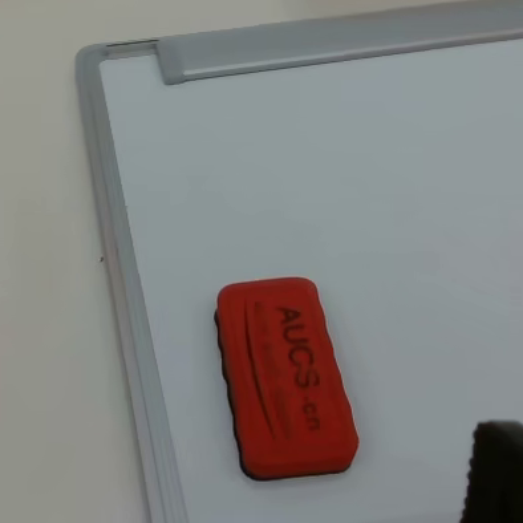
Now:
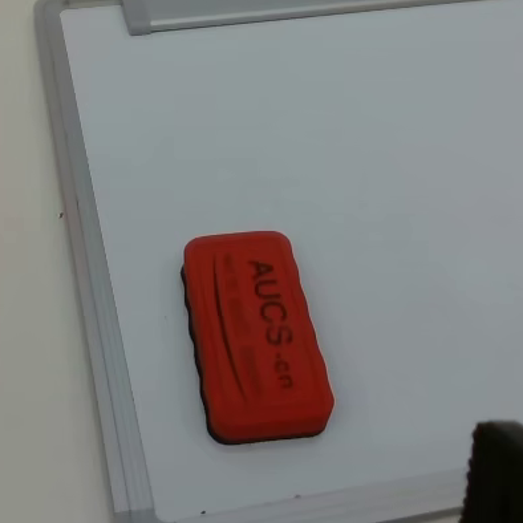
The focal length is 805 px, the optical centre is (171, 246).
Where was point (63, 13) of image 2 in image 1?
[101, 64]
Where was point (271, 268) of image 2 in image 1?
[299, 314]
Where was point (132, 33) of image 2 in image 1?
[166, 83]
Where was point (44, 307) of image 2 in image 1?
[88, 349]
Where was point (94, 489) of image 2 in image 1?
[137, 522]
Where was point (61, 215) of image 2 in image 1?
[102, 260]
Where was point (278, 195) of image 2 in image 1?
[305, 240]
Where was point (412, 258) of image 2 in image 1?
[433, 300]
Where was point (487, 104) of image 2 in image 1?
[507, 147]
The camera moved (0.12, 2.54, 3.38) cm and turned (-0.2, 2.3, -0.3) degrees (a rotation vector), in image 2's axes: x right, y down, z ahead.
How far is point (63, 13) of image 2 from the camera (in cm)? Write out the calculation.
Same point in image 1: (101, 64)
Lens distortion: small
Without the rotation = (101, 64) rotated by (0.2, -2.3, 0.3) degrees = (69, 60)
Disparity in y = 60 − 13 = 47 px
Pixels from centre = 60 − 246 = -186 px
Depth = (focal length × move down − pixels from centre × move ahead) ÷ disparity = (805 × 2.54 − (-186) × 3.38) ÷ 47 = (2044.7 − (-628.68)) ÷ 47 = 2673.38 ÷ 47 = 56.9 cm
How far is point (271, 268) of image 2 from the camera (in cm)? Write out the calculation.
Same point in image 1: (299, 314)
Lens distortion: small
Without the rotation = (299, 314) rotated by (0.2, -2.3, 0.3) degrees = (266, 311)
Disparity in y = 311 − 268 = 43 px
Pixels from centre = 311 − 246 = 65 px
Depth = (focal length × move down − pixels from centre × move ahead) ÷ disparity = (805 × 2.54 − 65 × 3.38) ÷ 43 = (2044.7 − 219.7) ÷ 43 = 1825 ÷ 43 = 42.4 cm
